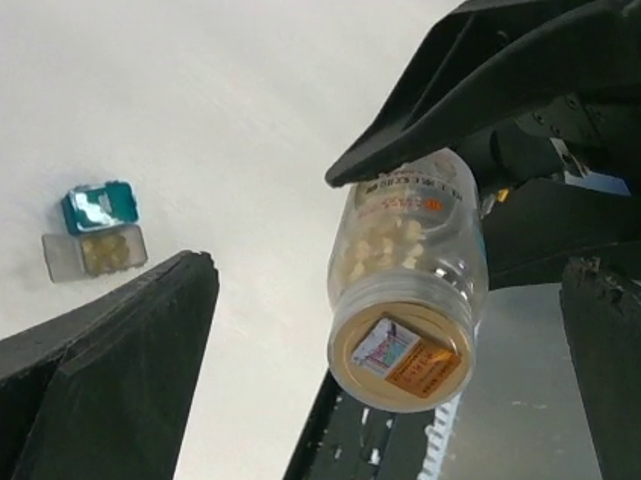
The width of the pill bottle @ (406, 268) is 4.8 cm.
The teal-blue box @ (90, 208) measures 2.8 cm across.
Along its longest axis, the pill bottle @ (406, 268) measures 7.9 cm.
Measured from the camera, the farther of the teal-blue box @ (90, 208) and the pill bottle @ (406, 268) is the teal-blue box.
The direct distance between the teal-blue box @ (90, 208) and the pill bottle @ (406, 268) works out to 28.5 cm.
